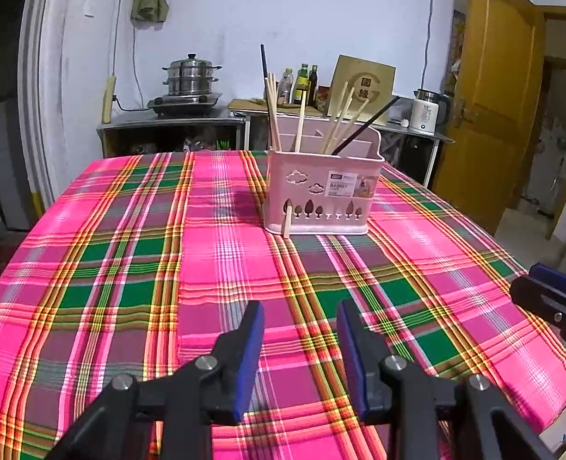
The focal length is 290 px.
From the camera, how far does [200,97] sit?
1156mm

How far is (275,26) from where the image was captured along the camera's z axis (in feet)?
4.431

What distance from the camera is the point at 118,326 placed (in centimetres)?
21.6

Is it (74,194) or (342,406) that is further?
(74,194)

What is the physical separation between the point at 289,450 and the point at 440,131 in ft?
5.341

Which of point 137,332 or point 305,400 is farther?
point 137,332

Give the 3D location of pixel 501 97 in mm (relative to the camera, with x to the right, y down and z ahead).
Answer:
(1361, -852, 1257)

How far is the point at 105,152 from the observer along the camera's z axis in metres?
1.191

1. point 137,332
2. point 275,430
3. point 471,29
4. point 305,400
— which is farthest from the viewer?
point 471,29

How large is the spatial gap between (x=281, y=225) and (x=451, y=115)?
4.831 ft

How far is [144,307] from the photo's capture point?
0.787 ft

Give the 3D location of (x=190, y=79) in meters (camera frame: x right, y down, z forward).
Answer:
(-0.460, -0.736, 1.204)

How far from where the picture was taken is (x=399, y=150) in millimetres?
1638

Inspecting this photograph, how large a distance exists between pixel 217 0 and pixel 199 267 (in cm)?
169.2

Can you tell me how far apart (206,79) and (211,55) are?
1.020 feet

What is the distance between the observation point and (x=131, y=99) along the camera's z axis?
4.480 ft

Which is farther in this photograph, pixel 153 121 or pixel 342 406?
pixel 153 121

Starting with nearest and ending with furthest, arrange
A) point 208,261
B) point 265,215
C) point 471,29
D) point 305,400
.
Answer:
point 305,400, point 208,261, point 265,215, point 471,29

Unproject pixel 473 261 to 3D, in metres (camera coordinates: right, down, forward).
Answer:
(0.278, 0.046, 0.348)

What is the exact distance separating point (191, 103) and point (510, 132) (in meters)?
1.974

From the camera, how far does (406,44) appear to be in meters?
1.418

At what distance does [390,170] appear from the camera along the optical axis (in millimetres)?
668

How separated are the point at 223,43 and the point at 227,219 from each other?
58.44 inches
